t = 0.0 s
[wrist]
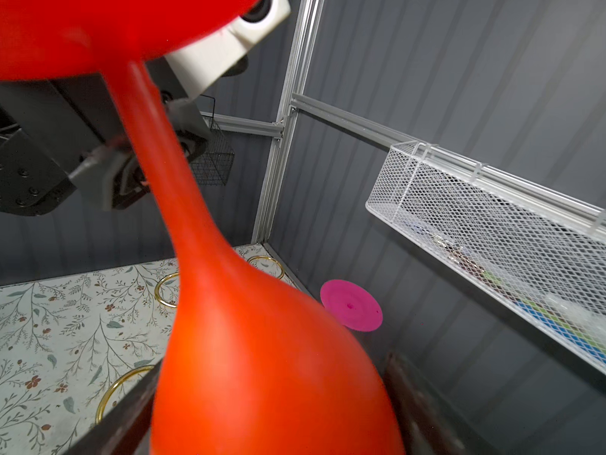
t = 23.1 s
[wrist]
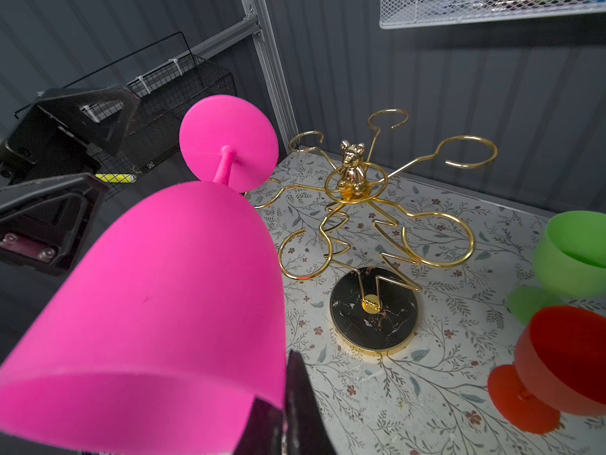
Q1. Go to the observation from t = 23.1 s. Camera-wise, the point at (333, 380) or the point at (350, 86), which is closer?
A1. the point at (333, 380)

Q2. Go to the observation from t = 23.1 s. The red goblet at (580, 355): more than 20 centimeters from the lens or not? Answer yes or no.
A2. yes

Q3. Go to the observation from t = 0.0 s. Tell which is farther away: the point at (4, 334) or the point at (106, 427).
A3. the point at (4, 334)

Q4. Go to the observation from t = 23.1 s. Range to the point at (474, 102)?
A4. approx. 51.9 centimeters

